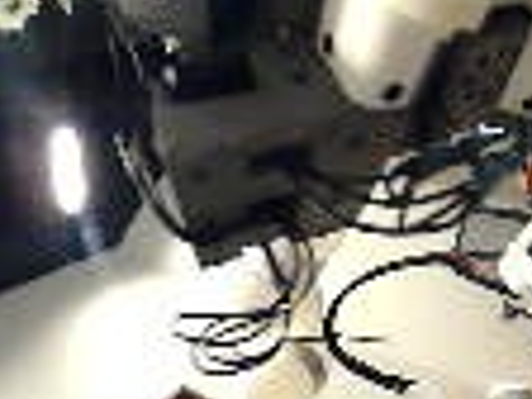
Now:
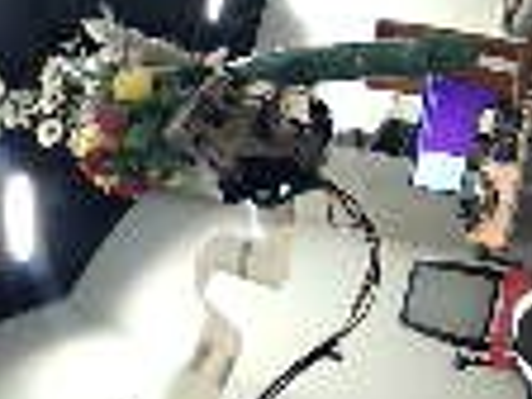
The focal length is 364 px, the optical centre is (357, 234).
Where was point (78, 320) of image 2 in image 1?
[129, 267]
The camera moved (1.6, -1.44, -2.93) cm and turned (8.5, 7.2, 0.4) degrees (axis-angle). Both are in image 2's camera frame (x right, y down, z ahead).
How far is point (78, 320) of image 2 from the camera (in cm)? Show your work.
Same point in image 1: (129, 267)
Lens distortion: too large to triangulate
Depth ≈ 212.0 cm
